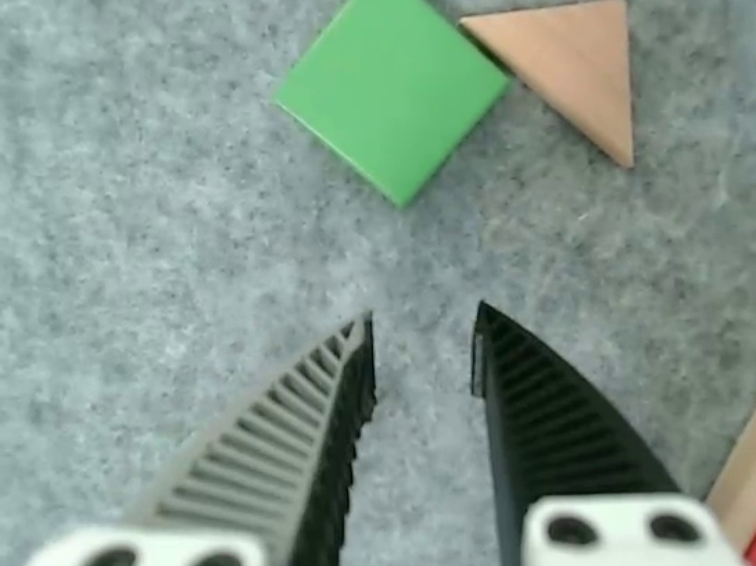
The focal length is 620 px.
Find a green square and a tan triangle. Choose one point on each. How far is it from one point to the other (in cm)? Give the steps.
Green square: at (390, 86), depth ~ 12.6 cm
Tan triangle: at (569, 52), depth ~ 13.0 cm
Gap across the image ~ 3.8 cm
Depth gap = 13.0 - 12.6 = 0.4 cm
Straight-line distance = sqrt(gap across the image**2 + depth gap**2) = sqrt(3.8**2 + 0.4**2) = 3.8 cm
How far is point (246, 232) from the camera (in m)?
0.14
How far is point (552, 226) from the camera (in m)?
0.14
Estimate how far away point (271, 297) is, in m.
0.14
